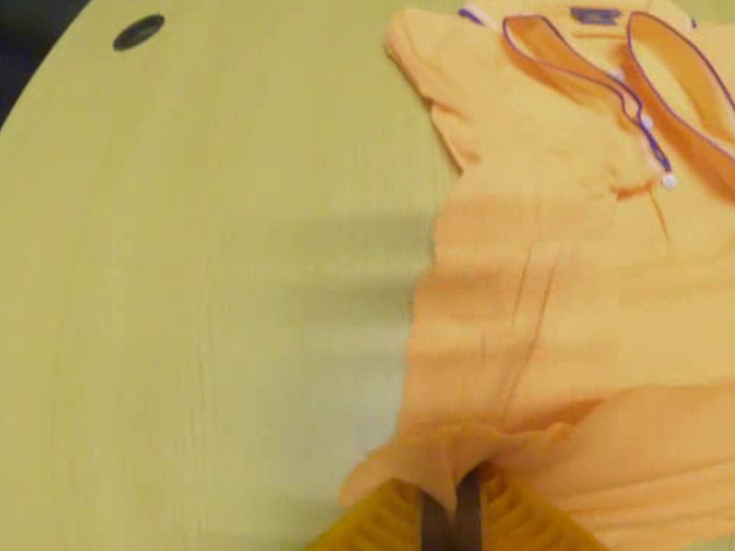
The Euclidean distance from the surface at x=58, y=172 to the orange shirt seen at x=633, y=314 measures 43.1 cm.
The depth of the pale wooden bench seen at x=163, y=314 is 26.3 cm.
From where the picture was taken, the surface at x=58, y=172 is about 34.1 cm away.
Straight-line distance, the surface at x=141, y=366 to the pale wooden bench seen at x=163, y=314: 3.6 cm.
